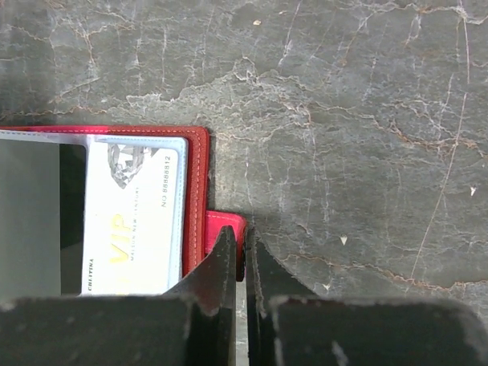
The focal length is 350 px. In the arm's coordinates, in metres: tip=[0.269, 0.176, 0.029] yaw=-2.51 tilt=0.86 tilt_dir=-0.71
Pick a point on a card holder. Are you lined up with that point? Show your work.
Card holder: at (3, 192)
Going straight down, the gripper lands at: (254, 225)
Gap right in the image: about -0.099 m
Gap up in the image: about 0.018 m
Image right, in the arm's axes = (cos(yaw), sin(yaw)) = (cos(-2.51), sin(-2.51)) = (-0.807, -0.590)
Image up, in the arm's axes = (-sin(yaw), cos(yaw)) = (0.590, -0.807)
Move = gap right * image right + gap up * image up = -0.099 * (-0.807, -0.590) + 0.018 * (0.590, -0.807) = (0.091, 0.044) m
Goal = tip + move = (0.269, 0.176) + (0.091, 0.044) = (0.360, 0.220) m
Distance to move = sqrt(0.091^2 + 0.044^2) = 0.101 m
Lined up (within 0.02 m)? 0.101 >= 0.02, so no
